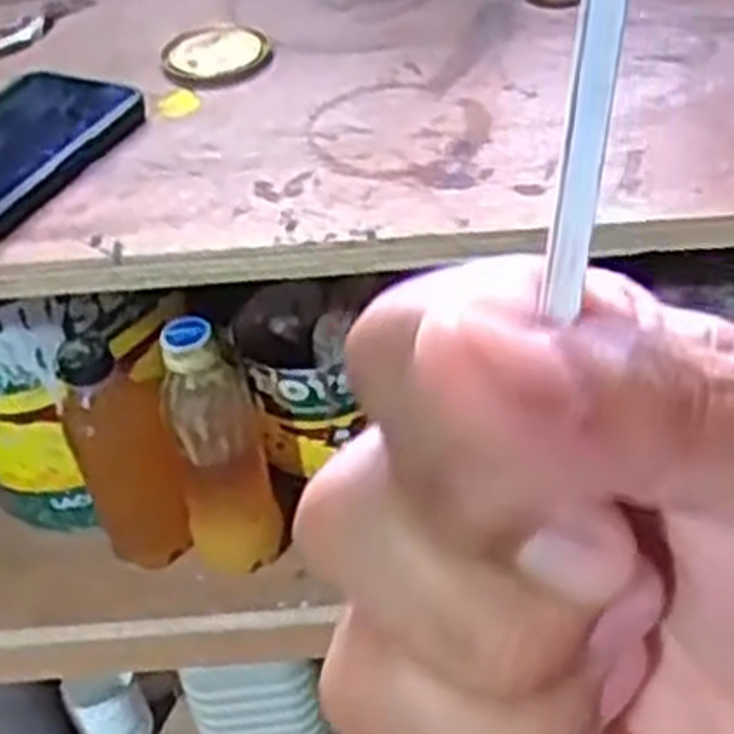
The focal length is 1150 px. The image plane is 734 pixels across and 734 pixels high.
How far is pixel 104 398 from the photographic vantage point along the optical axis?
749mm

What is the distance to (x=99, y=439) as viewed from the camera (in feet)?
2.503

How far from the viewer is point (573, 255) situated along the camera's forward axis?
0.155 metres

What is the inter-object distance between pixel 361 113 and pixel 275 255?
12.1 cm

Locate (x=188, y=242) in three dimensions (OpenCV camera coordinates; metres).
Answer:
(-0.080, -0.057, 0.539)

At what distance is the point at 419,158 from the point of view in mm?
572

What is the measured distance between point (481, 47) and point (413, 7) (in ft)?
0.211

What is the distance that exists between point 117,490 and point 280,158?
0.965ft

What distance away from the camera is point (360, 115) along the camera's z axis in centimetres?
60.7

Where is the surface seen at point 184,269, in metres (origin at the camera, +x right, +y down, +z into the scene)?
(-0.081, -0.045, 0.538)

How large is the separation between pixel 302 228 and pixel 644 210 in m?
0.159

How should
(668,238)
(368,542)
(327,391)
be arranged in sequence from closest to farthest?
1. (368,542)
2. (668,238)
3. (327,391)

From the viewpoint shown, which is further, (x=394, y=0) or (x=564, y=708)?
(x=394, y=0)

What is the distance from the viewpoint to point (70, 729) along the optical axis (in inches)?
42.59

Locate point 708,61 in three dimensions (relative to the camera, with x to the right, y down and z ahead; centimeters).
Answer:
(18.9, -17.0, 61.6)

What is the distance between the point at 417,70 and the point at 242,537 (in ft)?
1.093

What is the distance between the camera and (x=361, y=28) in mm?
679

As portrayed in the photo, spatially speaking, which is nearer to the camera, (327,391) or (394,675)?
(394,675)

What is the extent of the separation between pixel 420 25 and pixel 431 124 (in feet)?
0.386

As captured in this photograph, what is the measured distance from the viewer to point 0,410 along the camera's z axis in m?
0.752

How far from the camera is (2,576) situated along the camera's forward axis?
82.2 centimetres

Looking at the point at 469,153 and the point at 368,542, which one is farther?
the point at 469,153

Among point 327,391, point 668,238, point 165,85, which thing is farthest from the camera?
point 327,391
